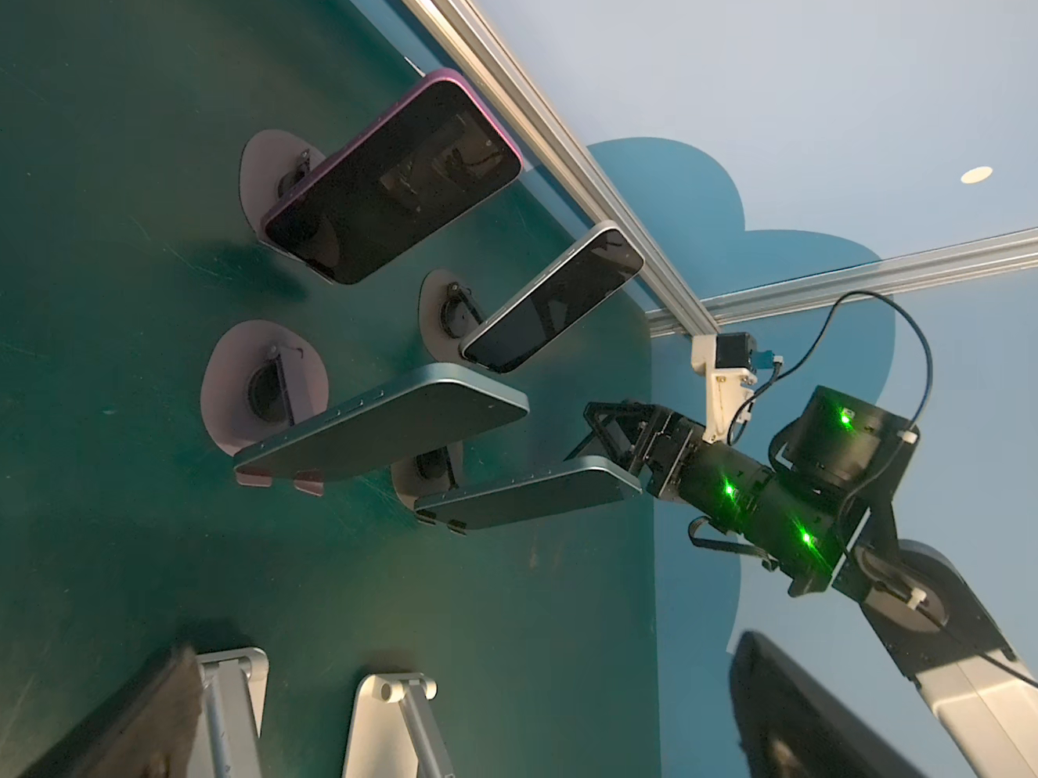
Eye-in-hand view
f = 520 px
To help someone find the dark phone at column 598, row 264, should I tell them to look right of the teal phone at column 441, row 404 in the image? yes
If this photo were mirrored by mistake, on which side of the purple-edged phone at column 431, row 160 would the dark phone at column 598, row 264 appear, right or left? left
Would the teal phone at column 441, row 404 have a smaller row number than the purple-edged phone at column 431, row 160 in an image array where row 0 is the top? no
